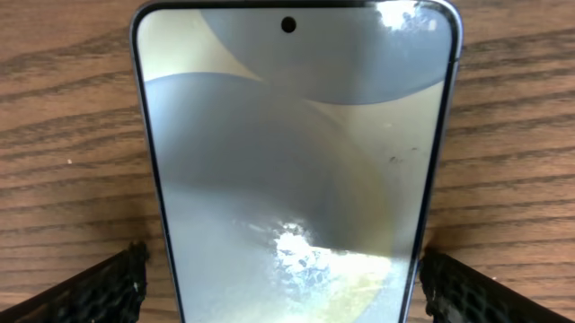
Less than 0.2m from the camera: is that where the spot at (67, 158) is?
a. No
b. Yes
b
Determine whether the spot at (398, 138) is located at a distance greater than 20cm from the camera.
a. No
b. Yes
a
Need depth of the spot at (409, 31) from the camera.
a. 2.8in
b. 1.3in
a
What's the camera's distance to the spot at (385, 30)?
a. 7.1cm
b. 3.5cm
a
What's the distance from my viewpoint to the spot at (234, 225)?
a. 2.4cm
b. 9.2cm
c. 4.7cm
b
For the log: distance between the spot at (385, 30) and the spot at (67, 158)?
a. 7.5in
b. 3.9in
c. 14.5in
b
